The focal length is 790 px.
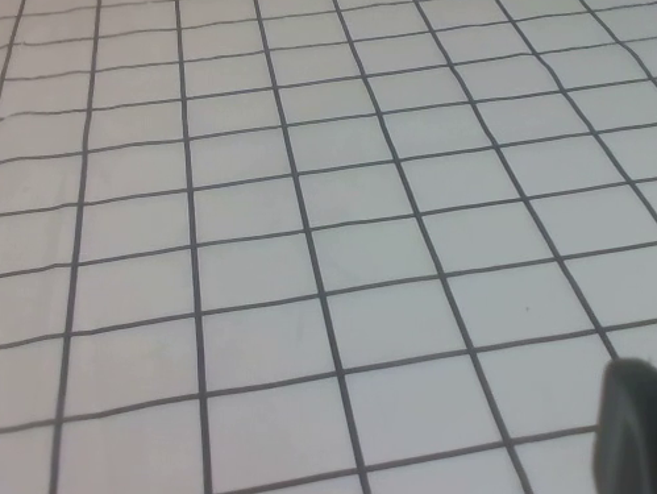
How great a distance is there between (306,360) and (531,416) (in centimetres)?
8.1

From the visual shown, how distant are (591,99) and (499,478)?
0.751 feet

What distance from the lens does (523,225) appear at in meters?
0.34

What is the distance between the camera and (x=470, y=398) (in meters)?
0.27

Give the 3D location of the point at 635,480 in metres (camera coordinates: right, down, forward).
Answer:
(0.038, 0.029, 0.098)

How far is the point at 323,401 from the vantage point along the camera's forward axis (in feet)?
0.90

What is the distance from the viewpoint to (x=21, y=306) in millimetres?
315

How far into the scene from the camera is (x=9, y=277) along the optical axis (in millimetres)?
328

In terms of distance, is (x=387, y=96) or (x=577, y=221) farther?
(x=387, y=96)

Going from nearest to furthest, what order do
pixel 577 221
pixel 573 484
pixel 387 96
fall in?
pixel 573 484
pixel 577 221
pixel 387 96

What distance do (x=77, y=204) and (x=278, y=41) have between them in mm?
167

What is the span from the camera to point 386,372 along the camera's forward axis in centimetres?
28.1

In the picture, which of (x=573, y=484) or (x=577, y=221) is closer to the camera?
(x=573, y=484)

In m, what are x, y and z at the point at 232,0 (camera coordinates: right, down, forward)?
(-0.060, -0.155, 0.508)

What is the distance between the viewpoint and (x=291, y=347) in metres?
0.29

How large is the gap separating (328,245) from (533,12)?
0.23m

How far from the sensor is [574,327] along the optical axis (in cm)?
29.2

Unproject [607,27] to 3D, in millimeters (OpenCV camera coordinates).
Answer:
(160, -126, 457)

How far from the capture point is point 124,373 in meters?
0.29

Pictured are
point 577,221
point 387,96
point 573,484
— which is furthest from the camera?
point 387,96

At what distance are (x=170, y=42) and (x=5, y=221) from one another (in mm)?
165

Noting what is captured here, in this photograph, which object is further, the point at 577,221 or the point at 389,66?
the point at 389,66

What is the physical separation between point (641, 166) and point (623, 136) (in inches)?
0.96
